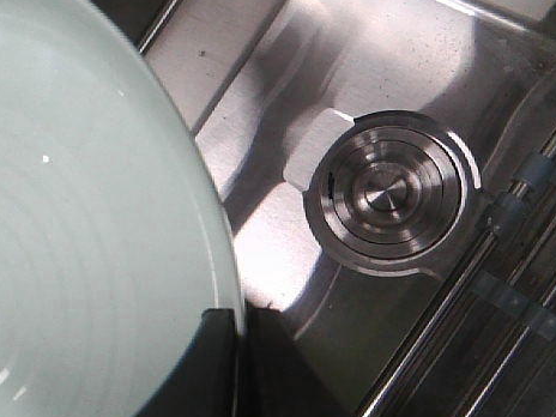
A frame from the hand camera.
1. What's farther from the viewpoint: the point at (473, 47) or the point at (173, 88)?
Of the point at (473, 47) and the point at (173, 88), the more remote from the camera is the point at (173, 88).
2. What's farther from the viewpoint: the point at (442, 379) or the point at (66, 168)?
Of the point at (442, 379) and the point at (66, 168), the more remote from the camera is the point at (442, 379).
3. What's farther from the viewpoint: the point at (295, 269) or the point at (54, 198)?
Of the point at (295, 269) and the point at (54, 198), the more remote from the camera is the point at (295, 269).
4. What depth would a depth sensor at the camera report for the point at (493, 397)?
Relative to the camera, the point at (493, 397) sits at a depth of 0.419 m.
